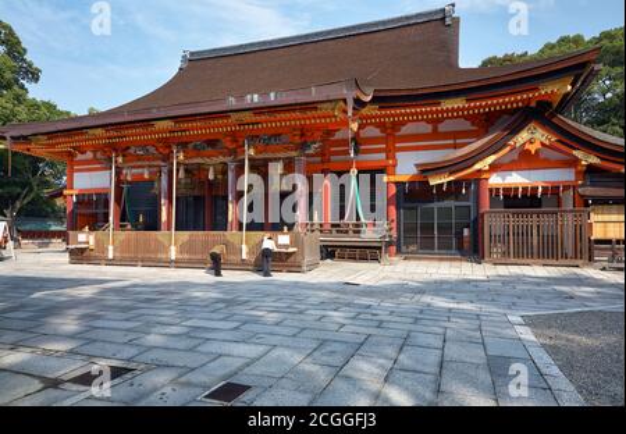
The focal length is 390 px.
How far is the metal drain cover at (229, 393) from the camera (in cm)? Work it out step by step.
Edge pixels: (201, 397), (251, 386)
True span ≈ 38.2 cm
Span in pixels = sqrt((251 - 201)^2 + (397 - 386)^2) = 51 px
Depth = focal length * true span / span in pixels = 390 * 38.2 / 51 = 292.1 cm
